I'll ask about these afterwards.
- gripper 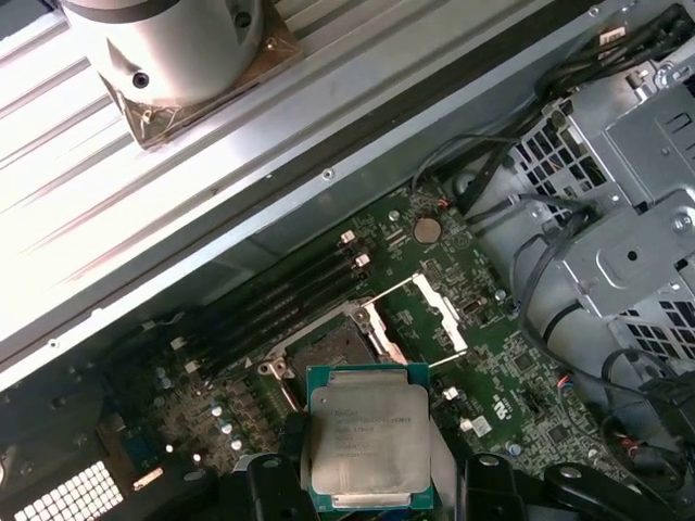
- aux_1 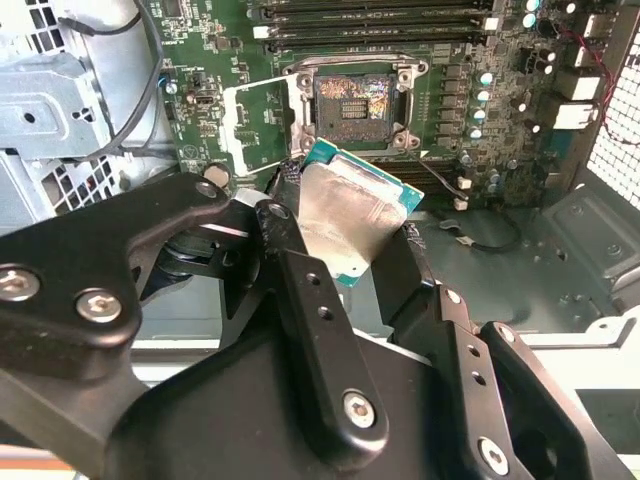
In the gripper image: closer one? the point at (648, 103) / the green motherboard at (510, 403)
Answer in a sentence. I'd say the point at (648, 103).
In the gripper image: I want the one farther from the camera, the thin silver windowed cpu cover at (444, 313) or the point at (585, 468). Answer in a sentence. The more distant is the thin silver windowed cpu cover at (444, 313).
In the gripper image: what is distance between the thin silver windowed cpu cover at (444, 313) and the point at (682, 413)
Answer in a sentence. My estimate is 15.1 cm.
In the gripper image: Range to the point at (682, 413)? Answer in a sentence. The point at (682, 413) sits about 24.5 cm away.
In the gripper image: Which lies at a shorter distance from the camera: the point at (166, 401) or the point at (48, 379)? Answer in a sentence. The point at (48, 379) is the nearer one.
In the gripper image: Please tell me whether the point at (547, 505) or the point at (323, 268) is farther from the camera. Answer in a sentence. The point at (323, 268) is the more distant one.
